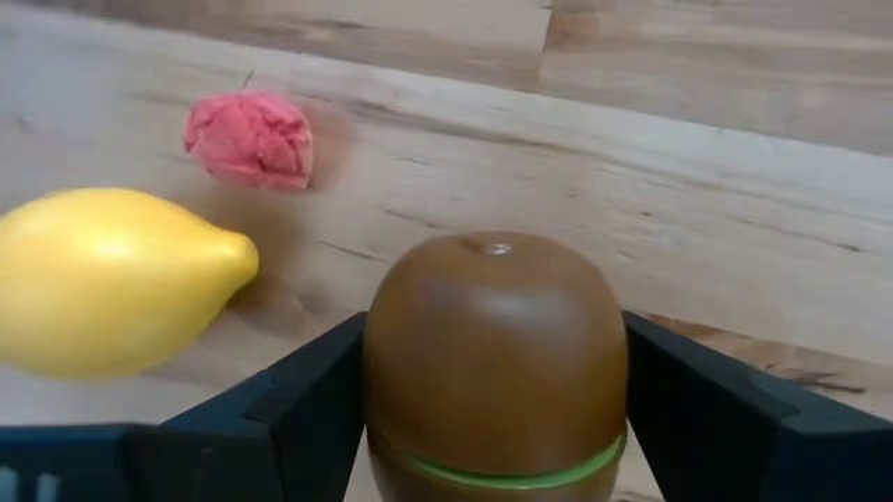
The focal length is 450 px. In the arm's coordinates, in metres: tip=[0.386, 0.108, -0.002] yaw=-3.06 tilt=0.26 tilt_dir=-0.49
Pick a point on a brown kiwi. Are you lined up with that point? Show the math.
Brown kiwi: pixel (496, 364)
Where the gripper would land: (497, 330)
Gap right in the image ≈ 0.005 m
Gap up in the image ≈ 0.011 m (as if seen from straight overhead; perspective puts the point's pixel below the landing spot)
Image right, in the arm's axes = (cos(yaw), sin(yaw)) = (cos(-3.06), sin(-3.06)) = (-0.997, -0.082)
Image up, in the arm's axes = (-sin(yaw), cos(yaw)) = (0.082, -0.997)
Move = gap right · image right + gap up · image up = 0.005 · (-0.997, -0.082) + 0.011 · (0.082, -0.997) = (-0.004, -0.011) m
New position = tip + move = (0.386, 0.108) + (-0.004, -0.011) = (0.382, 0.097) m
Distance to move = √((-0.004)² + (-0.011)²) = 0.012 m
Lined up (within 0.02 m)? 0.012 < 0.02, so yes
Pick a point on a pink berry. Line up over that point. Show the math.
Pink berry: pixel (253, 138)
Where the gripper would land: (497, 330)
Gap right in the image ≈ -0.050 m
Gap up in the image ≈ 0.044 m
Image right, in the arm's axes = (cos(yaw), sin(yaw)) = (cos(-3.06), sin(-3.06)) = (-0.997, -0.082)
Image up, in the arm's axes = (-sin(yaw), cos(yaw)) = (0.082, -0.997)
Move = gap right · image right + gap up · image up = -0.050 · (-0.997, -0.082) + 0.044 · (0.082, -0.997) = (0.053, -0.040) m
New position = tip + move = (0.386, 0.108) + (0.053, -0.040) = (0.439, 0.068) m
Distance to move = √(0.053² + (-0.040)²) = 0.066 m
Already lined up (within 0.02 m)? 0.066 ≥ 0.02, so no
